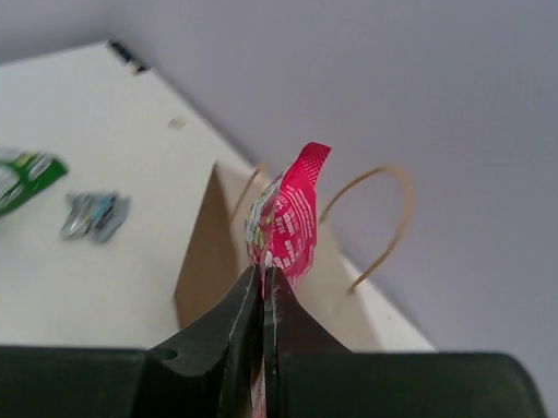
[request] which is nearer, pixel 460,204 or pixel 228,201
Options: pixel 460,204 | pixel 228,201
[reply] pixel 228,201
[request] Tell me how far into the scene pixel 465,302 sits, measured from the camera.
Options: 0.580 m | 1.294 m | 0.866 m
[reply] 0.580 m
[request] Guess how far pixel 455,243 is from the lens.
Options: 1.018 m | 1.867 m | 0.555 m | 0.303 m
[reply] 0.555 m
[request] Distance from pixel 460,204 to pixel 228,201?
Options: 0.195 m | 0.313 m | 0.075 m | 0.121 m
[reply] 0.313 m
[request] Say the depth of pixel 205,210.
Options: 0.427 m | 0.742 m | 0.246 m
[reply] 0.427 m
